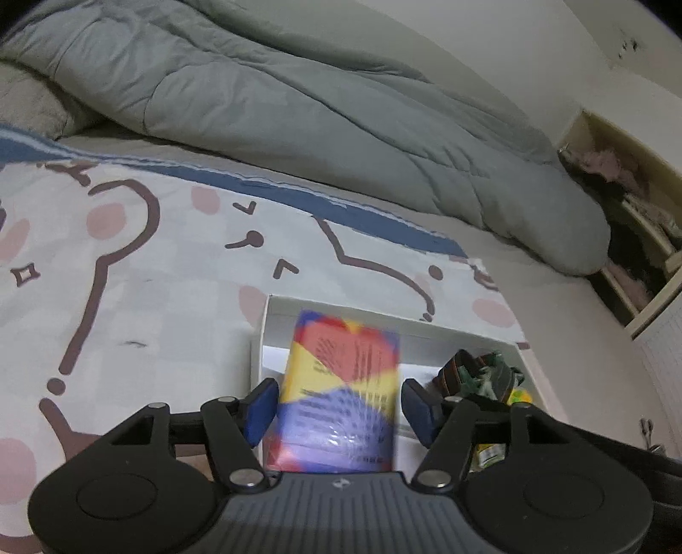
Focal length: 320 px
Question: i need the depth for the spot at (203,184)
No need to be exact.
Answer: 0.29 m

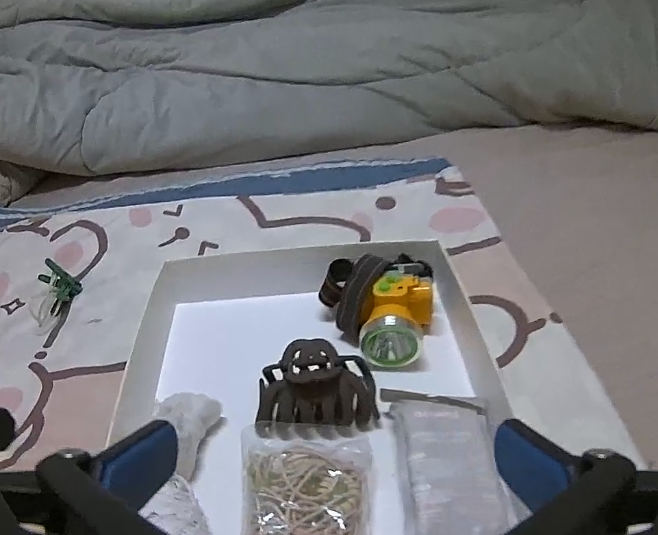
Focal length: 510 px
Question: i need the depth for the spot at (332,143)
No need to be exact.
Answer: 0.78 m

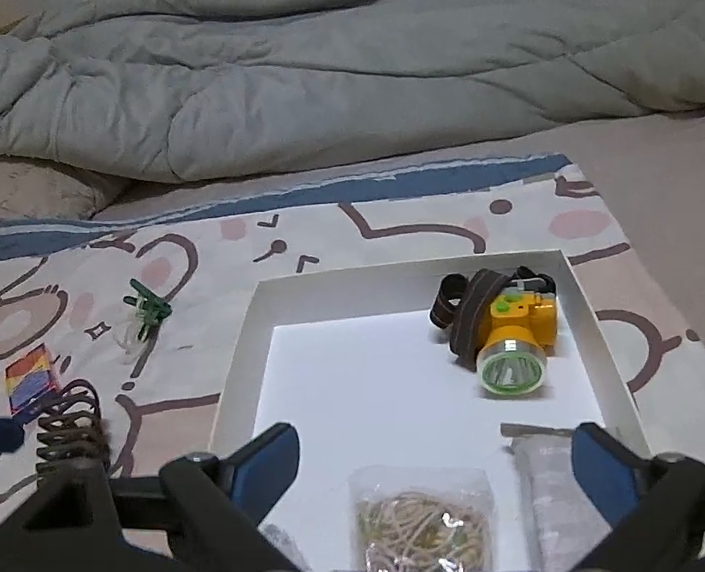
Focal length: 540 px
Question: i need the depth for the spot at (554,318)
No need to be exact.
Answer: 0.38 m

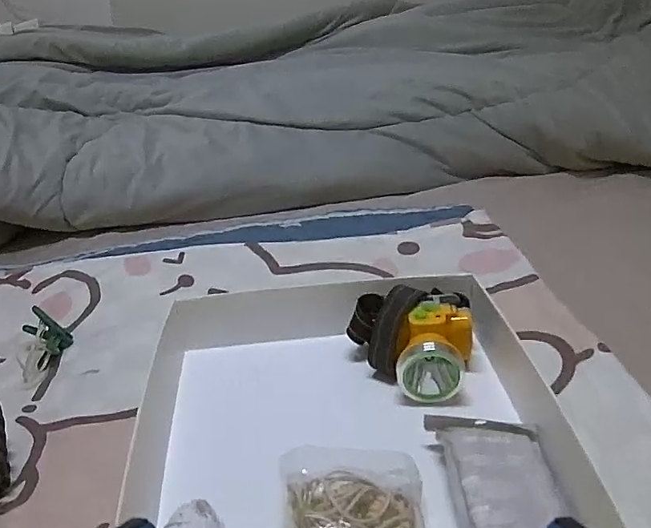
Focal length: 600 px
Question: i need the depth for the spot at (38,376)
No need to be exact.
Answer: 0.51 m

